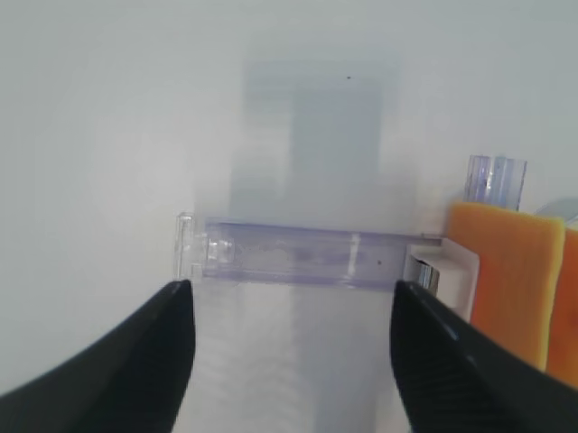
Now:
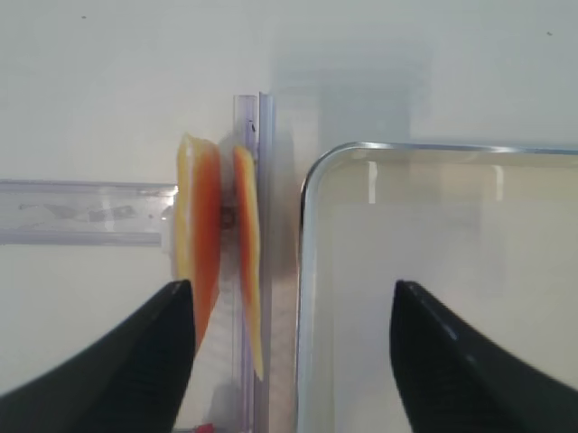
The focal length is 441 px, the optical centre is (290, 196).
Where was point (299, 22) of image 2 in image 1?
[538, 91]
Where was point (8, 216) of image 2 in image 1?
[250, 256]
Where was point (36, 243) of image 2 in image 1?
[272, 282]
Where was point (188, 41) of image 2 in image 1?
[436, 102]
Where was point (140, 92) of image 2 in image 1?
[386, 147]
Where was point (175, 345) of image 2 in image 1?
on the gripper
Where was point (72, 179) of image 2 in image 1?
[314, 224]
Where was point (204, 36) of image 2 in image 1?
[451, 98]
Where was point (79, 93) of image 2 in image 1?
[331, 144]
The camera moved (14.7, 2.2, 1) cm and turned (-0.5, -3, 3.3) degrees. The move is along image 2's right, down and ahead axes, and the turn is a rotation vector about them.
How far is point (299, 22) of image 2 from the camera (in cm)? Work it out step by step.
Match in image 1: (538, 91)
Lens distortion: small
Without the rotation = (538, 91) rotated by (0.5, 3, -3.3) degrees = (563, 68)
Disparity in x = 563 - 299 = 264 px
Pixels from centre = 563 - 290 = 273 px
Depth = (focal length * move right - pixels from centre * move ahead) / disparity = (441 * 14.7 - 273 * 1) / 264 = (6482.7 - 273) / 264 = 6209.7 / 264 = 23.5 cm
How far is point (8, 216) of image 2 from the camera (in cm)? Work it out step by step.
Match in image 1: (250, 256)
Lens distortion: small
Without the rotation = (250, 256) rotated by (0.5, 3, -3.3) degrees = (277, 253)
Disparity in x = 277 - 8 = 269 px
Pixels from centre = 277 - 290 = -13 px
Depth = (focal length * move right - pixels from centre * move ahead) / disparity = (441 * 14.7 - (-13) * 1) / 269 = (6482.7 - (-13)) / 269 = 6495.7 / 269 = 24.1 cm
